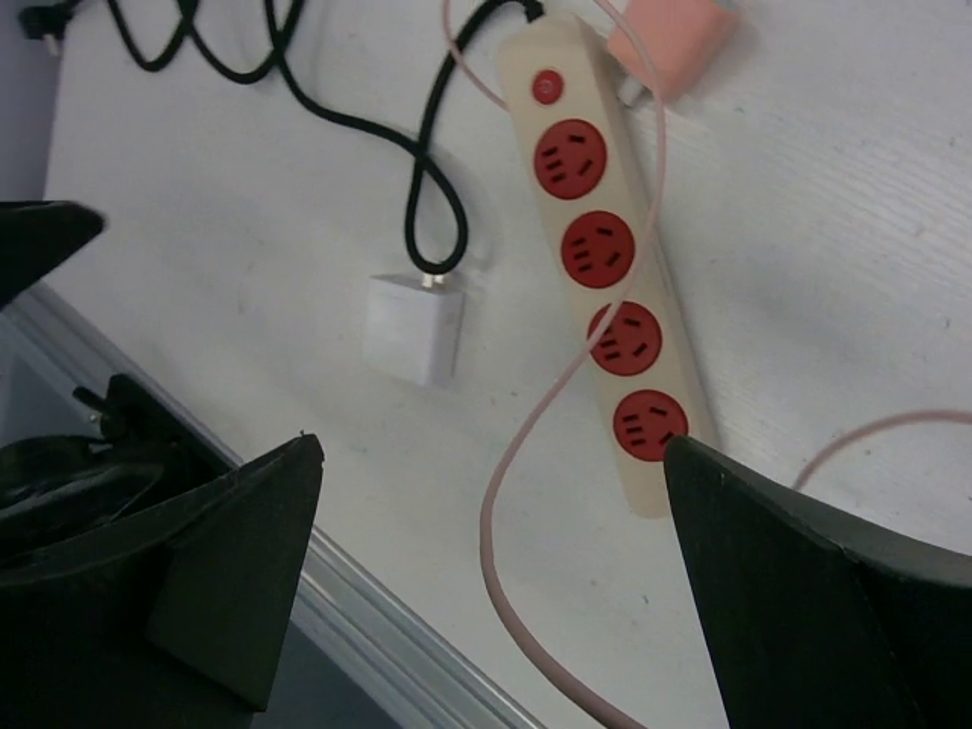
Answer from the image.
For a vector drawn from the socket at (x=571, y=151) to the plug at (x=413, y=319) in image coordinates, does its horizontal component point left or right?
Left.

Sweeping the plug at (x=413, y=319) farther from the long cream plastic power strip at (x=565, y=110): fingers go on which side of the plug at (x=413, y=319), right or left, in the camera view?
Right.

If you slide a sheet of paper down over the printed photo from its top edge, which of the socket at (x=571, y=151) or the small pink block at (x=684, y=34) gets hidden first?
The small pink block.

If the small pink block at (x=684, y=34) had to be moved to sit on the centre marker, should it go right or left?
Left.

